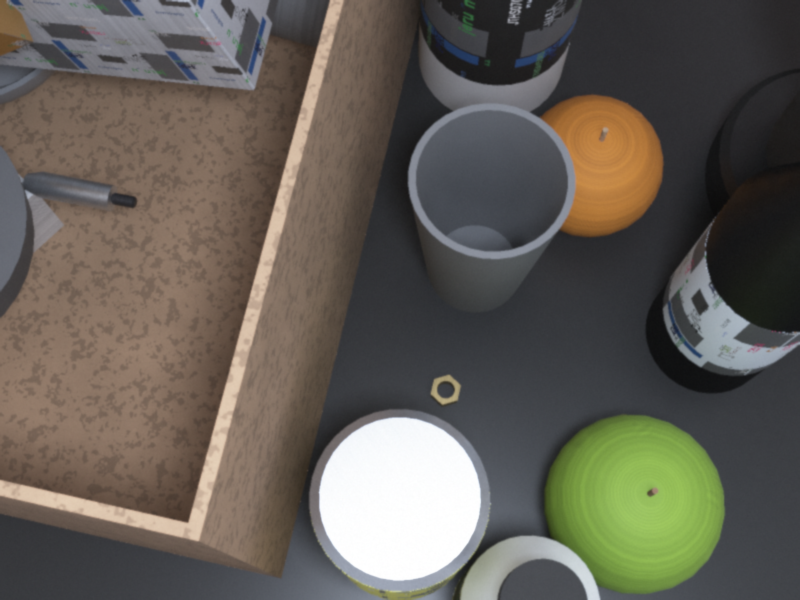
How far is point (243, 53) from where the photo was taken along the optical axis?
0.454m

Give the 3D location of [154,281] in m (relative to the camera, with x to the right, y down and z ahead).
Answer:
(-0.120, -0.009, 0.561)

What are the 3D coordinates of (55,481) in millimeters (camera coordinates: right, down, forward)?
(-161, 85, 533)

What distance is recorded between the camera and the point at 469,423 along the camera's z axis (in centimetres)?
54.3

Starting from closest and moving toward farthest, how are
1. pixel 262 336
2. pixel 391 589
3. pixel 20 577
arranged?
1. pixel 262 336
2. pixel 391 589
3. pixel 20 577

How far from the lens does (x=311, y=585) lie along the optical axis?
0.523m

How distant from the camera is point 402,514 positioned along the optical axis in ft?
1.349

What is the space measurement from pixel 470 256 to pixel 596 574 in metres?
0.146

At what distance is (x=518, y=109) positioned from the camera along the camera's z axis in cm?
46.5

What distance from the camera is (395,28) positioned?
0.511 m

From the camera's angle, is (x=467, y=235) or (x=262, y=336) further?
(x=467, y=235)

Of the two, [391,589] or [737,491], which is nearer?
[391,589]

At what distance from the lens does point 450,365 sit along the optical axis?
551mm

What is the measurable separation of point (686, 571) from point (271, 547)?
0.172 m

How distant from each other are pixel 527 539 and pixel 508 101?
232 mm

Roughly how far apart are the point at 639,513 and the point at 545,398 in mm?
97

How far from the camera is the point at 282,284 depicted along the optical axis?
0.359 meters
